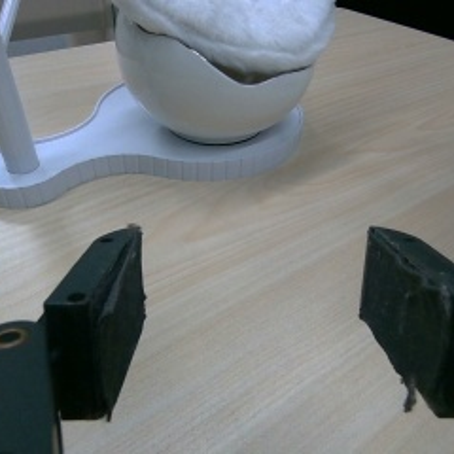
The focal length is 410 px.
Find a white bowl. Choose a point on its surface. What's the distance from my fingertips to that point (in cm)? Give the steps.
Where the fingertips would meet: pixel (256, 254), depth ≈ 11.4 cm
White bowl: pixel (214, 89), depth ≈ 23.3 cm
Forward = object depth - fingertip depth = 23.3 - 11.4 = 11.9 cm
Right of the fingertips ≈ -1.3 cm
Down from the fingertips ≈ -8.6 cm
Straight-line distance = sqrt(forward^2 + right^2 + down^2) = sqrt(11.9^2 + (-1.3)^2 + (-8.6)^2) = 14.7 cm
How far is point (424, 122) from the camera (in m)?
0.364
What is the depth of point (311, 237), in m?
0.240
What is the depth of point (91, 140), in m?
0.286
